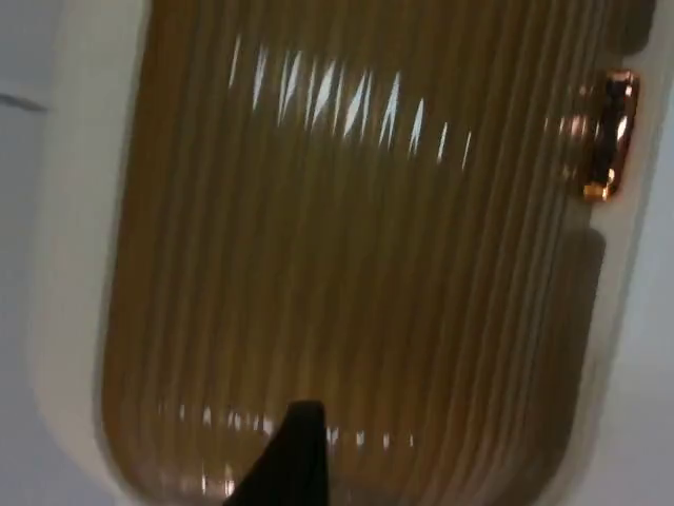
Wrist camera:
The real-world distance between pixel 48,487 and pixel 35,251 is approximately 203 millimeters.
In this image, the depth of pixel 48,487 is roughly 538 millimeters.
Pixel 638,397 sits 345 millimeters from the camera.
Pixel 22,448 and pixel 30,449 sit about 7 millimeters from each other.
